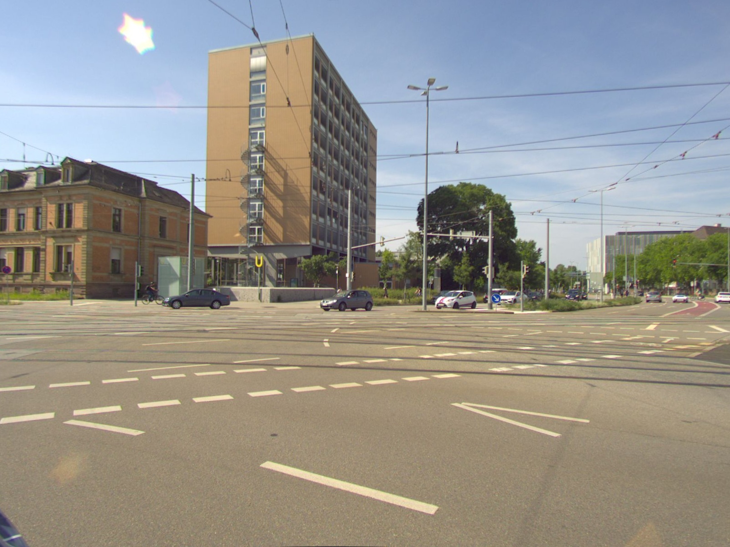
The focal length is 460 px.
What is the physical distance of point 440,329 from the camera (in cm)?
1779

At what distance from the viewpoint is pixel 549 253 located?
38.1 metres

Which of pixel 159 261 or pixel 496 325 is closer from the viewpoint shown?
pixel 496 325

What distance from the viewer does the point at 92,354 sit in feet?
30.9

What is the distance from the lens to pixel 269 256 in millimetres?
68394

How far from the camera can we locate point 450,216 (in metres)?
79.9

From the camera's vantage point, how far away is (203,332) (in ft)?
47.3

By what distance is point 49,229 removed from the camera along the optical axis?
4375 cm

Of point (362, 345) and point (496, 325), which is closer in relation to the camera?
point (362, 345)

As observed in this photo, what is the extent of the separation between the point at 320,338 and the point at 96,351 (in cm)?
601

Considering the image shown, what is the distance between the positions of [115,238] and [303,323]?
35.6 m

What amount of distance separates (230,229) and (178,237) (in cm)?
1561

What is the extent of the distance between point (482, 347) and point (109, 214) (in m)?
44.7

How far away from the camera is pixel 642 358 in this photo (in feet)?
35.3

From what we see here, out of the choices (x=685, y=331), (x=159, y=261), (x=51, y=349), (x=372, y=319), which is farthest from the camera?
(x=159, y=261)

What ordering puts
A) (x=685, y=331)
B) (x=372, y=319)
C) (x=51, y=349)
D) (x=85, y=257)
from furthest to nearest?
(x=85, y=257), (x=372, y=319), (x=685, y=331), (x=51, y=349)

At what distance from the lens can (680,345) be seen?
13.6m

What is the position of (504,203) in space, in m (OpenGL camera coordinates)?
(22.63, 11.06, -75.95)

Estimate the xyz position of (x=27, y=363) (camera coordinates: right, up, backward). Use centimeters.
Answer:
(-638, -166, -822)

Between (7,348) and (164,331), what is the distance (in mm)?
5204

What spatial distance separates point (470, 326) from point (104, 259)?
40025 millimetres

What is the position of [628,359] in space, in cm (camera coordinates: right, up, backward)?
(581, -186, -1050)

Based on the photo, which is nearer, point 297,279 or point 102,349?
point 102,349
